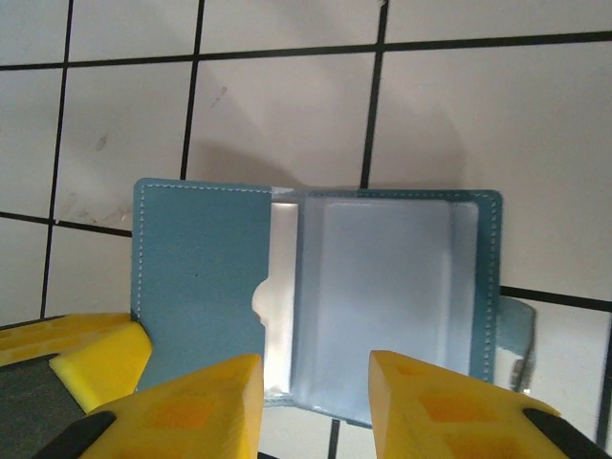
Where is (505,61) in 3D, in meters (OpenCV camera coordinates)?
(0.080, -0.069, 0.151)

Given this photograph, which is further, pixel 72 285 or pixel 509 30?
pixel 72 285

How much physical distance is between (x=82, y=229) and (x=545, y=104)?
0.250m

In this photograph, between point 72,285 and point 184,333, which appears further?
point 72,285

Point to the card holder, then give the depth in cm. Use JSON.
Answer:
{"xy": [382, 277], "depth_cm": 16.0}

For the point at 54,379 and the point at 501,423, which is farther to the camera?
the point at 54,379

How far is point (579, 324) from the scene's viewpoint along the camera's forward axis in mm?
141

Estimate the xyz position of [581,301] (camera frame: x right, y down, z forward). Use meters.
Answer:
(0.104, 0.026, 0.141)

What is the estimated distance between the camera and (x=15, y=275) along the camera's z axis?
251 mm

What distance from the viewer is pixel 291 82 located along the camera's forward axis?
0.600 feet

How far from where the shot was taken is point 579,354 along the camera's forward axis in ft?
0.462

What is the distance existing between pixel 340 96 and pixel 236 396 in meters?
0.144

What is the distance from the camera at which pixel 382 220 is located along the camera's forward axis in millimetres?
162

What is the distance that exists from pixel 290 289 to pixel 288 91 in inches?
3.75

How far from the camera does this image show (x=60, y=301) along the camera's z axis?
0.775 feet

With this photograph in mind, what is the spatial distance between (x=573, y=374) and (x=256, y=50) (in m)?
0.199

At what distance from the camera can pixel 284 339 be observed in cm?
17.2

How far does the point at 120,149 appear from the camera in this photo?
0.220 meters
